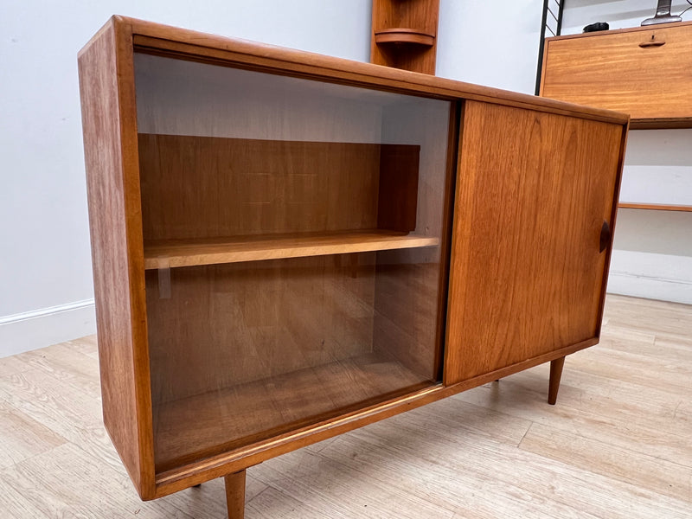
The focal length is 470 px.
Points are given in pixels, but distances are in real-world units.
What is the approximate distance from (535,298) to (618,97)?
126cm

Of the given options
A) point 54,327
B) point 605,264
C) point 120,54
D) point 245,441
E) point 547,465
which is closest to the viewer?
point 120,54

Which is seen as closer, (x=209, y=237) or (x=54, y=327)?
(x=209, y=237)

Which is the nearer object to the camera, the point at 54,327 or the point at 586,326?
the point at 586,326

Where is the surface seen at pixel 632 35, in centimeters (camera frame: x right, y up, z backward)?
(103, 81, -168)

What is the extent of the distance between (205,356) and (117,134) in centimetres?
34

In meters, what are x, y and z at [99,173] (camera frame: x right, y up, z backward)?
(-0.30, 0.11, -0.57)

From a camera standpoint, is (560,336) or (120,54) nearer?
(120,54)

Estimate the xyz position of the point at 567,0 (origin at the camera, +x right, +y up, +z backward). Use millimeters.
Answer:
(980, 1144, -2062)

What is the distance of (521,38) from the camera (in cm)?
217

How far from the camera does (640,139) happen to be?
2.02 metres

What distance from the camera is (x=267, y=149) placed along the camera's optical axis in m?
0.69

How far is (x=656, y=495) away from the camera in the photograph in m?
0.79

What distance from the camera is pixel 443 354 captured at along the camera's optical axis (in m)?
0.80

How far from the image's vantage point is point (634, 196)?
6.80 ft

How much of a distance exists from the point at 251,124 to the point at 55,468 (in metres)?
0.69

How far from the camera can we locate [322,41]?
2.08m

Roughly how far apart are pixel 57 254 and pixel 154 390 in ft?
3.37

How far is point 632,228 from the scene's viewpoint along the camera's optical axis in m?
2.09

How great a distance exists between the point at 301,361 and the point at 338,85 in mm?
428

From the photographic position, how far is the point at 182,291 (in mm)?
611

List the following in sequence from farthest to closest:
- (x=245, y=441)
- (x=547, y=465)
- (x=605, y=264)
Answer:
(x=605, y=264)
(x=547, y=465)
(x=245, y=441)

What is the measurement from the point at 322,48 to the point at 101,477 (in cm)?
187
